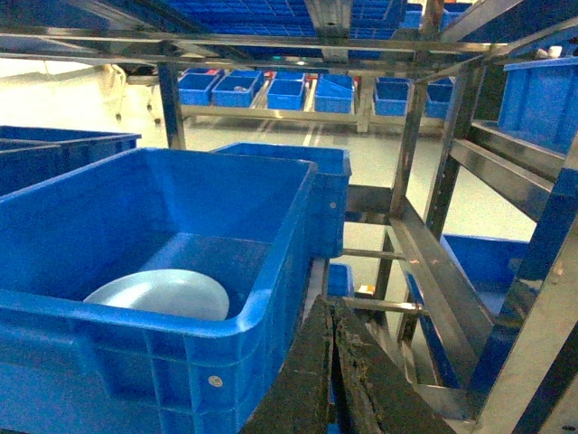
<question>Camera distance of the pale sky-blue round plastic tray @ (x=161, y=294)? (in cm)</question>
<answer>51.7</answer>
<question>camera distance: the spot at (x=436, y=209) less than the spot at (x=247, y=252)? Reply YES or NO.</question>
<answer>NO</answer>
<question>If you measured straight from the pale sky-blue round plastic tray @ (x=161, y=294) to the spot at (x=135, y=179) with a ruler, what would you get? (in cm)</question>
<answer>23.7</answer>
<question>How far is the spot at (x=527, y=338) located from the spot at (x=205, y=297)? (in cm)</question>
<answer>38.6</answer>
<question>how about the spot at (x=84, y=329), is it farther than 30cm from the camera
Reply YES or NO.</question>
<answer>NO</answer>
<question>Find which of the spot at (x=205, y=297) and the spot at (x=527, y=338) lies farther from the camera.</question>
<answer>spot at (x=205, y=297)</answer>
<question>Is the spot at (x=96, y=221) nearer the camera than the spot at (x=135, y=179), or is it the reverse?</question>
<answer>spot at (x=96, y=221)</answer>
